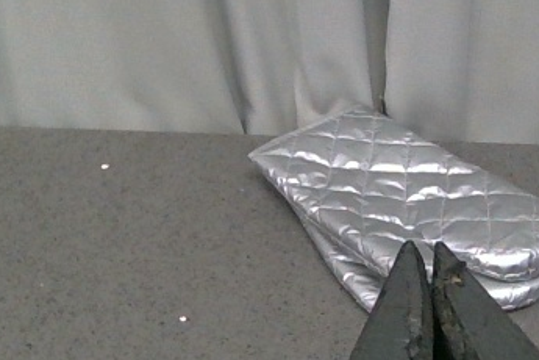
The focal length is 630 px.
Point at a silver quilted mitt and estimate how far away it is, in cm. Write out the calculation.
Position in the image: (367, 188)
Endpoints: (256, 149), (536, 298)
Apparent span = √((536 − 256)² + (298 − 149)²) = 317 px
Actual span ≈ 28.1 cm
Distance = focal length × actual span ÷ apparent span = 630 × 28.1 ÷ 317 = 55.8 cm
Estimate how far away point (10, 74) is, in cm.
65.2
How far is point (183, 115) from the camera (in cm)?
67.1
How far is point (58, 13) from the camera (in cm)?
61.2
